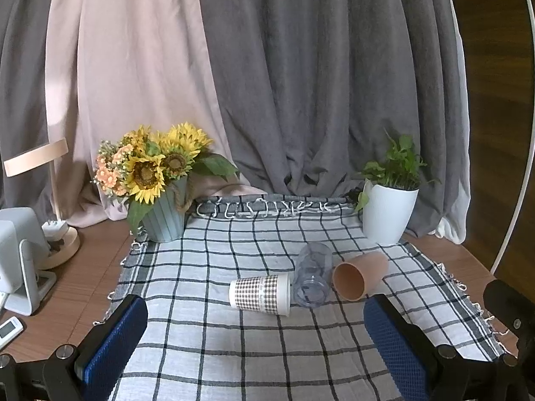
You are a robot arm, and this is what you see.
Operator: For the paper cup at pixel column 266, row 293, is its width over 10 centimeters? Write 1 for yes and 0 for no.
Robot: 0
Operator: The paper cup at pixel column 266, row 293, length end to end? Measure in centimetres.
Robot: 9.8 centimeters.
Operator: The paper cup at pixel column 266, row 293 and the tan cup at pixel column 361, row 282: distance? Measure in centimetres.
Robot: 19.0 centimeters.
